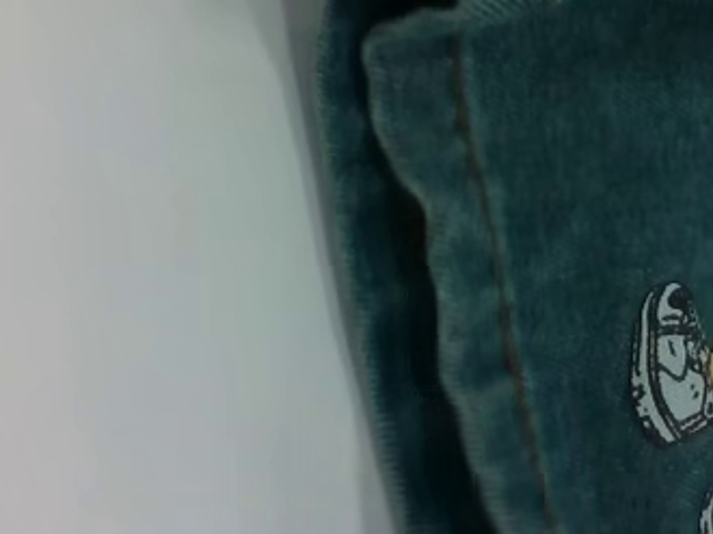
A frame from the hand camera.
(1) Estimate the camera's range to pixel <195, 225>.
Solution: 16.9 cm or so.
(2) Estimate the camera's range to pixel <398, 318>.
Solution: 17.7 cm or so.
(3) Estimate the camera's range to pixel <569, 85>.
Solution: 19.2 cm or so.
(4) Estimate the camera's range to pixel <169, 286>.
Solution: 16.6 cm or so.
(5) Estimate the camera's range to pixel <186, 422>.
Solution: 16.4 cm or so.
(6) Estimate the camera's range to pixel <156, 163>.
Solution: 16.8 cm or so.
